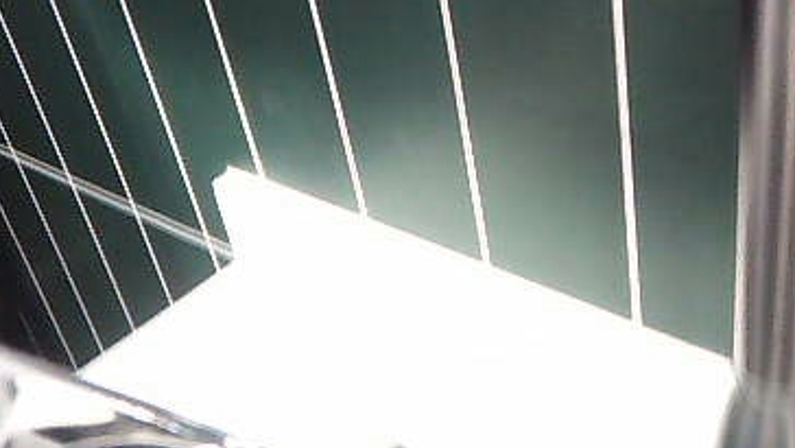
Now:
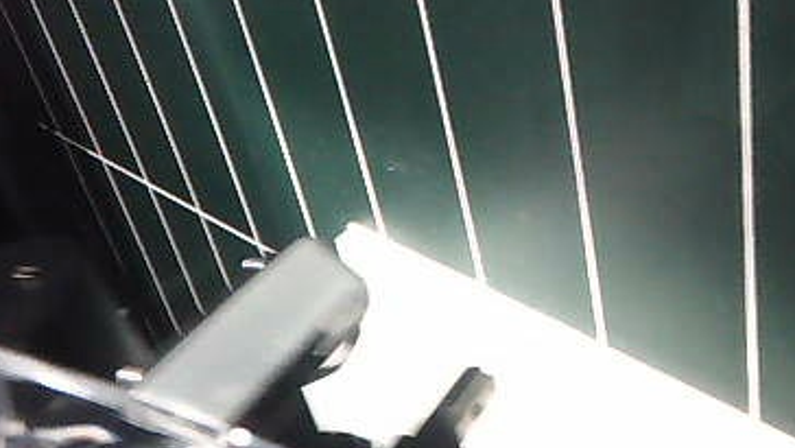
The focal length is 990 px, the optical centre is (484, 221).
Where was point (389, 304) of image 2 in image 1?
[271, 247]
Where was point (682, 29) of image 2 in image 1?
out of view
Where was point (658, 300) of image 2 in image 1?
[540, 214]
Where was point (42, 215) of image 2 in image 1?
out of view
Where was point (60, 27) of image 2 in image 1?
out of view
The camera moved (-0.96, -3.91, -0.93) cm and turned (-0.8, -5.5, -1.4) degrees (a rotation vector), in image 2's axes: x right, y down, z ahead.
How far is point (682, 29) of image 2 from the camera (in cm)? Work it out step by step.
In image 1: out of view, so can't triangulate
Depth ~ 31.7 cm
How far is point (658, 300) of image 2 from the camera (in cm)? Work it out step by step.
In image 1: (540, 214)
Lens distortion: small
Corrected for the turn = (540, 214) rotated by (0.8, 5.5, 1.4) degrees = (636, 203)
Parallax in y = 203 - 300 = -97 px
Pixels from centre = 203 - 221 = -18 px
Depth = (focal length * move down - pixels from centre * move ahead) / parallax = (990 * (-3.91) - (-18) * (-0.93)) / (-97) = (-3870.9 - 16.74) / (-97) = -3887.64 / (-97) = 40.1 cm
